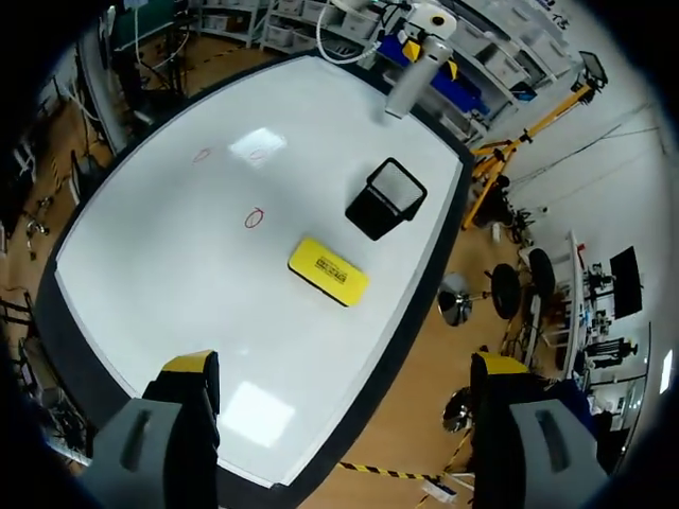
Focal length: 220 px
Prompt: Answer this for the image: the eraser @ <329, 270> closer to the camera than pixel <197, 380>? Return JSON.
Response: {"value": false}

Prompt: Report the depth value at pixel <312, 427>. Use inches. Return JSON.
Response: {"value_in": 10.1}

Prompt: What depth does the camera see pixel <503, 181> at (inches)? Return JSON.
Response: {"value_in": 59.6}

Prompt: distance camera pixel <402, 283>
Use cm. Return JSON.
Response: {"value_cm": 36.8}

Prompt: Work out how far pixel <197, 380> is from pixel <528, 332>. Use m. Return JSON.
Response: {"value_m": 2.748}

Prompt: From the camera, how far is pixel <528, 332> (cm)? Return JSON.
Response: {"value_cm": 172.5}

